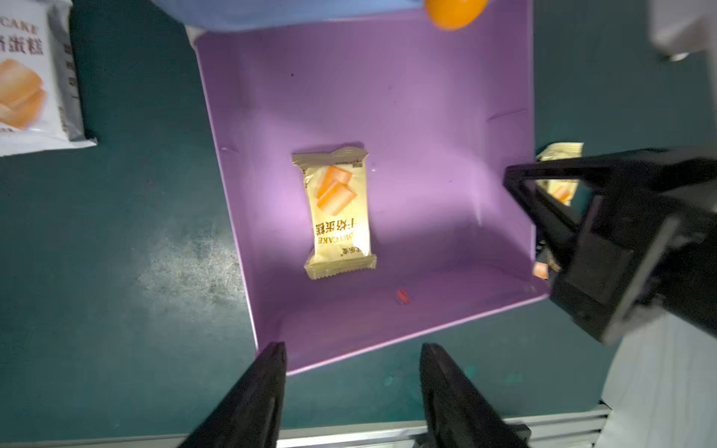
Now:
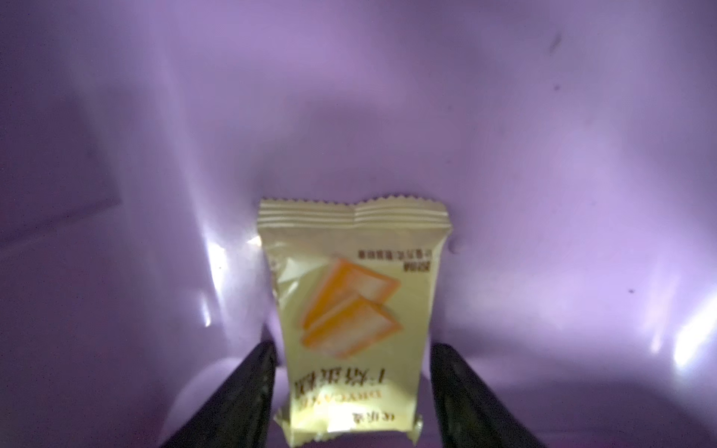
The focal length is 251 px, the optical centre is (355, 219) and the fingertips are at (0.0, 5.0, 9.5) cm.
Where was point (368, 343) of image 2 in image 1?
[345, 205]
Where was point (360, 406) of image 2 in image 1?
[345, 244]
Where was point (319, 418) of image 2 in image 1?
[327, 252]
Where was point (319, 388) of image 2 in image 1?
[326, 233]
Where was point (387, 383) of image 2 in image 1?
[355, 227]
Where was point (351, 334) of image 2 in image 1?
[337, 201]
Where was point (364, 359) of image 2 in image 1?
[344, 214]
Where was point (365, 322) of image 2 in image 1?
[342, 194]
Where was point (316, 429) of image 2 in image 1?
[326, 260]
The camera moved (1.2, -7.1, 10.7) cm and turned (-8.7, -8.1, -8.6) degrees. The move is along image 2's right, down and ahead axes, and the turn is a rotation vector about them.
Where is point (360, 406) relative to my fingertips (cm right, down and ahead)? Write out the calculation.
Match in image 1: (345, 244)
Lens distortion: small
Corrected for the turn = (345, 244) rotated by (8.7, 8.1, 8.6) degrees = (380, 207)
Disparity in y = 207 - 406 = -199 px
Pixels from centre = 207 - 219 = -12 px
Depth = (focal length * move down - pixels from centre * move ahead) / disparity = (251 * (-7.1) - (-12) * 10.7) / (-199) = (-1782.1 - (-128.4)) / (-199) = -1653.7 / (-199) = 8.3 cm
Right of the camera: about 0.2 cm
Down from the camera: about 5.8 cm
From the fingertips = (right, down, depth) - fingertips = (0.2, 5.8, 8.3) - (0.0, 5.0, 9.5) = (0.2, 0.8, -1.2) cm
Between the fingers? yes
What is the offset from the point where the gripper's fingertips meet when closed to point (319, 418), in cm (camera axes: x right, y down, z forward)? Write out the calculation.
Match in image 1: (327, 252)
Lens distortion: small
Corrected for the turn = (327, 252) rotated by (8.7, 8.1, 8.6) degrees = (361, 212)
Disparity in y = 212 - 418 = -206 px
Pixels from centre = 212 - 219 = -7 px
Depth = (focal length * move down - pixels from centre * move ahead) / disparity = (251 * (-7.1) - (-7) * 10.7) / (-206) = (-1782.1 - (-74.9)) / (-206) = -1707.2 / (-206) = 8.3 cm
Right of the camera: about -1.2 cm
Down from the camera: about 6.2 cm
From the fingertips = (right, down, depth) - fingertips = (-1.2, 6.2, 8.3) - (0.0, 5.0, 9.5) = (-1.2, 1.2, -1.2) cm
Between the fingers? yes
